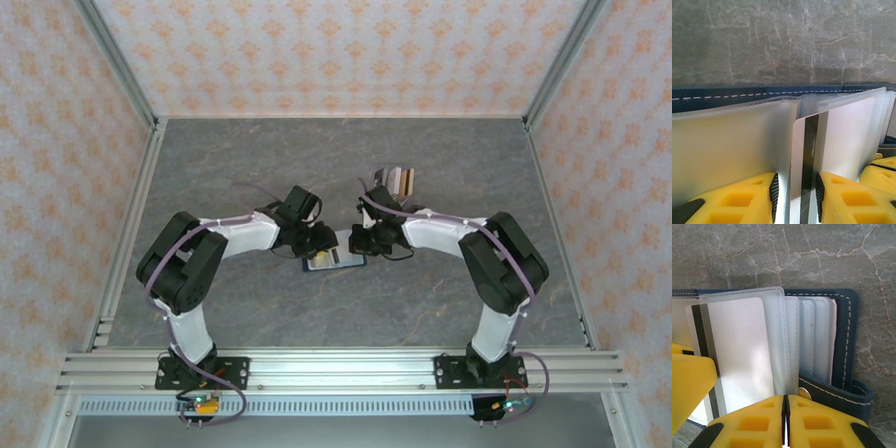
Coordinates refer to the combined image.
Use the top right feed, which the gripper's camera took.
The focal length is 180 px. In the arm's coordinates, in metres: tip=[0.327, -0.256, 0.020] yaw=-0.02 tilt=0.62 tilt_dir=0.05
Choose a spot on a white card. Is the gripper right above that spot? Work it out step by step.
White card: at (848, 140)
Spot straight below the gripper: (796, 180)
Offset right in the picture ~ 0.030 m
Offset up in the picture ~ 0.016 m
Picture right, in the arm's axes = (cos(yaw), sin(yaw)) = (cos(-0.02), sin(-0.02)) = (1.000, -0.020)
Picture up, in the arm's axes = (-sin(yaw), cos(yaw)) = (0.020, 1.000)
Move = offset right * picture right + offset up * picture up = 0.030 * (1.000, -0.020) + 0.016 * (0.020, 1.000) = (0.030, 0.015) m
Target = tip + move = (0.327, -0.256) + (0.030, 0.015) = (0.357, -0.241) m
Length of the move = sqrt(0.030**2 + 0.015**2) = 0.034 m
Lined up (within 0.02 m)? 0.034 >= 0.02, so no
